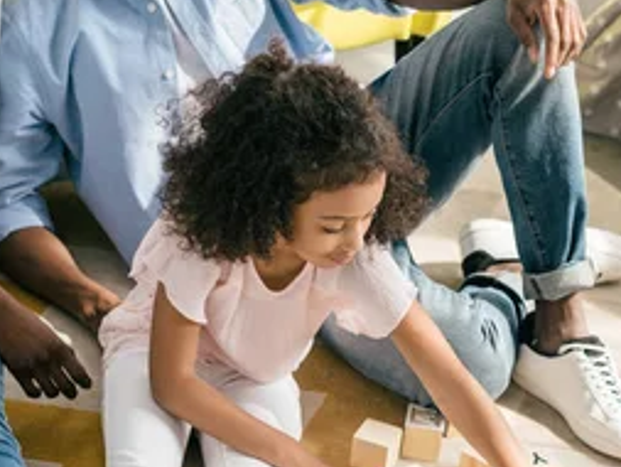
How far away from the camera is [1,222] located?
2.28 m

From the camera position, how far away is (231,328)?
1883 millimetres

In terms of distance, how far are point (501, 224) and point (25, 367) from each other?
77cm

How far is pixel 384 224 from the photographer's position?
1.82 m

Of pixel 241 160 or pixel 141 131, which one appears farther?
pixel 141 131

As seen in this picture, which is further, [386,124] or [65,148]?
[65,148]

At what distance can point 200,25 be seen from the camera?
2239 millimetres

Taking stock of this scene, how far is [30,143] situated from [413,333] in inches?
26.6

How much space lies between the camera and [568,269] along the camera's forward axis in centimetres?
219

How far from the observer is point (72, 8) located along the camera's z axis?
87.9 inches

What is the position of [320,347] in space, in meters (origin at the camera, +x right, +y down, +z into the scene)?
(0.01, 0.14, 2.28)

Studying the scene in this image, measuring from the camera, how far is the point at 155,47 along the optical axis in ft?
7.35

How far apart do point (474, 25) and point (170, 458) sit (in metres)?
0.64

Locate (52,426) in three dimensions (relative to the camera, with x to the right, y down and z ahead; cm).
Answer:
(-29, 22, 207)

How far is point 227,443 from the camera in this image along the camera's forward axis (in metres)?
1.84

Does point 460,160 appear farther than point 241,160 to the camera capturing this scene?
Yes

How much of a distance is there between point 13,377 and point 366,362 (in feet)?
1.38

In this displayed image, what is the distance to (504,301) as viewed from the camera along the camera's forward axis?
2.25m

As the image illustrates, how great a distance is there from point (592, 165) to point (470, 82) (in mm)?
790

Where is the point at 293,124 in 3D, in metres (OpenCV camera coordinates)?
(-0.02, -0.10, 1.69)

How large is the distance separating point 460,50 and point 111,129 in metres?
0.44
